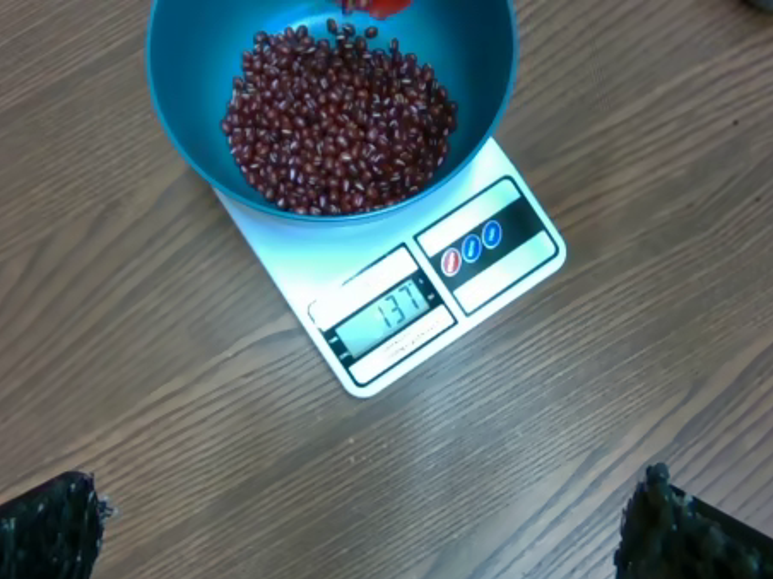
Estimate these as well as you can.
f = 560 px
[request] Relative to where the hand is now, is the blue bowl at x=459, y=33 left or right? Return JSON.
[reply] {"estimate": "right"}
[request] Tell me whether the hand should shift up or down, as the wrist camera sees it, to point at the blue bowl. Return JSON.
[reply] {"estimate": "up"}
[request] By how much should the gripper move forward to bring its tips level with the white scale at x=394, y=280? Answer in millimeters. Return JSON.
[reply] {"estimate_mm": 220}
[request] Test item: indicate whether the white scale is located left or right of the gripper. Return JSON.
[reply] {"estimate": "right"}
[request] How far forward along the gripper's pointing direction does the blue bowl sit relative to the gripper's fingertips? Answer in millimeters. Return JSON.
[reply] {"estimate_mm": 256}
